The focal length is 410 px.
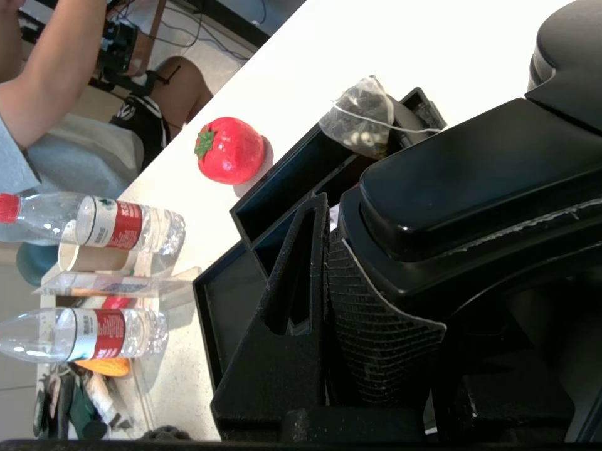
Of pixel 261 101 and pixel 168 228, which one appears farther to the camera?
pixel 168 228

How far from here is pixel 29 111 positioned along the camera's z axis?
2.511ft

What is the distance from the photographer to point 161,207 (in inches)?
25.32

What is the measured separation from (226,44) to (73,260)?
1.100 m

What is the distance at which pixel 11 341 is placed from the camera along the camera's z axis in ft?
1.529

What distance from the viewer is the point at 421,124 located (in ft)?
0.970

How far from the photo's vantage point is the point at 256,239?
341 mm

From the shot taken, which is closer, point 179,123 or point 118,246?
point 118,246

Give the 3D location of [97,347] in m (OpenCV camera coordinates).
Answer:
(-0.247, 0.149, 0.513)

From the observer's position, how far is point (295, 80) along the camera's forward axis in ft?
1.509

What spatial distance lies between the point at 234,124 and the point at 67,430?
2.125 ft

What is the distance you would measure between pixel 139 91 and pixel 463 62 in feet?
3.397

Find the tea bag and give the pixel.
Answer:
(361, 118)

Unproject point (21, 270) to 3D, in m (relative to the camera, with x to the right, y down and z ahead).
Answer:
(-0.786, 0.129, 1.203)

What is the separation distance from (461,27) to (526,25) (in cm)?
5.3

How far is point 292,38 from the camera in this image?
0.474 m

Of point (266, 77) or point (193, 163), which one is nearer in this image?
point (266, 77)

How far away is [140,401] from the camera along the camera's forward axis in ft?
1.954
